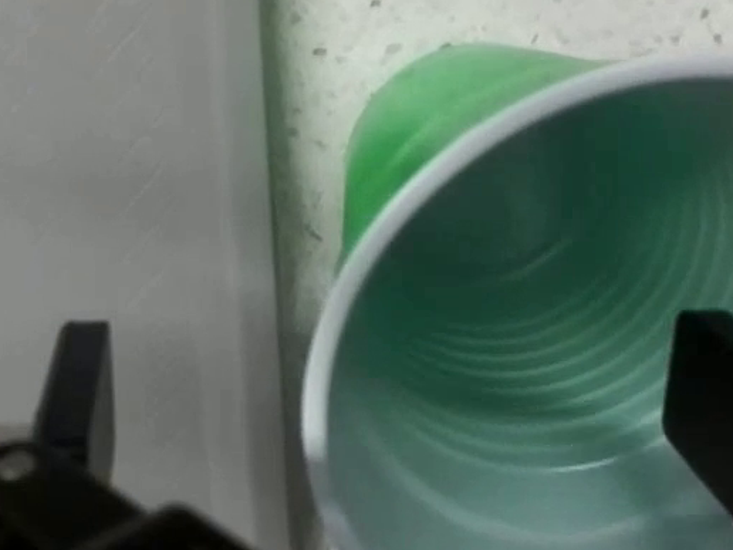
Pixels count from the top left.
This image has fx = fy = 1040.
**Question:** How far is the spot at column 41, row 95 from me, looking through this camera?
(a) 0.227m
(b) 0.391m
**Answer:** (a) 0.227m

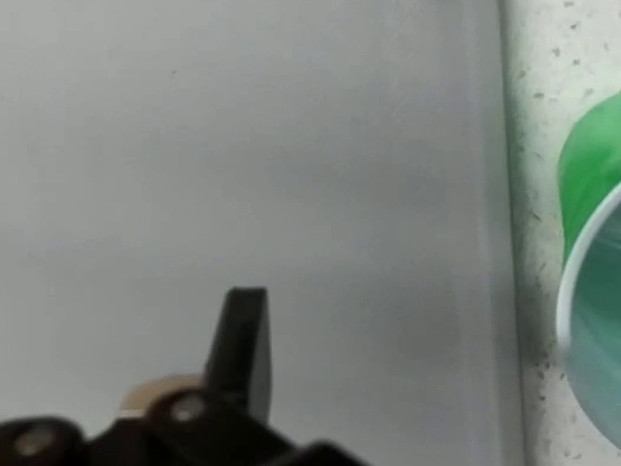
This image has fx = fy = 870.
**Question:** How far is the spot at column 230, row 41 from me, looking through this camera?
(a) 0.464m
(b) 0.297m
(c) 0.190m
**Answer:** (b) 0.297m

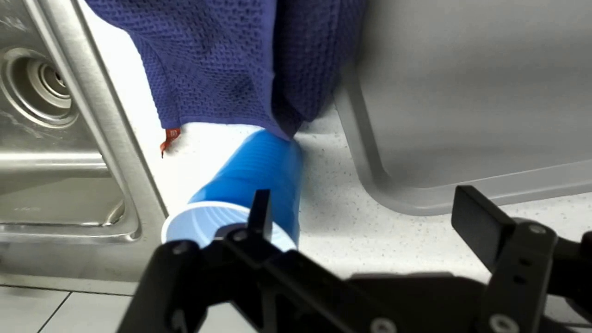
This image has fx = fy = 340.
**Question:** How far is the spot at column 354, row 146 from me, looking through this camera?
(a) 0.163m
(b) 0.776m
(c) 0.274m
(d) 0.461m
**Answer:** (c) 0.274m

